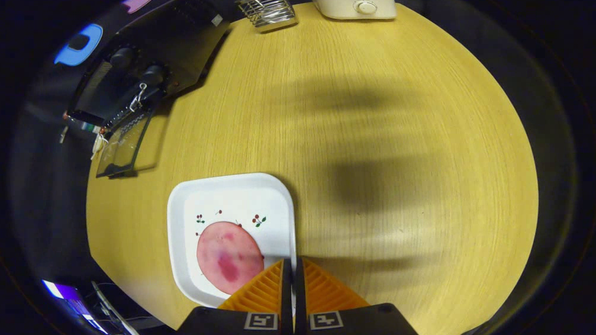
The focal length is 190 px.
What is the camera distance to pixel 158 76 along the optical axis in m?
0.178

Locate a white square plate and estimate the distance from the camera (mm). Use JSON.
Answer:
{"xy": [232, 199], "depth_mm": 163}

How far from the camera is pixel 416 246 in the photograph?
0.109 meters

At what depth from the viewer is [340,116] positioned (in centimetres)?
16.1

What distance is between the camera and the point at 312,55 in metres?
0.199

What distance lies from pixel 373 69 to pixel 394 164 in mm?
121

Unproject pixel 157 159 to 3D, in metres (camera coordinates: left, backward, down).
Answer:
(0.219, -0.239, -0.019)

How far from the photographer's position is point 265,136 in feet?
0.589

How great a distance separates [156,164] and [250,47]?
0.879ft

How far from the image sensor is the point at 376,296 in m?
0.107

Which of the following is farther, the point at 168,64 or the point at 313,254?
the point at 168,64

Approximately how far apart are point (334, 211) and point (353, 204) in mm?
16

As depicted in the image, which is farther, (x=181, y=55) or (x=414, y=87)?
(x=181, y=55)

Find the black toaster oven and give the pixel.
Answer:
(147, 64)

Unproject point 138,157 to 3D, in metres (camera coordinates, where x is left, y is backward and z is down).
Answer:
(0.308, -0.270, -0.030)

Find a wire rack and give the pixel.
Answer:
(267, 7)

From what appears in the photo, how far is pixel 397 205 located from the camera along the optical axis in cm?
12.4

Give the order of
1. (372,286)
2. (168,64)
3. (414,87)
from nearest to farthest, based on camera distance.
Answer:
(372,286) < (414,87) < (168,64)

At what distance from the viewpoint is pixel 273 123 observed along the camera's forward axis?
18.1 cm

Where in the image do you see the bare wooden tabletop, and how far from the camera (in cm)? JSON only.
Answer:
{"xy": [385, 140], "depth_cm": 14.2}

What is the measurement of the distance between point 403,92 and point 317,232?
165 mm
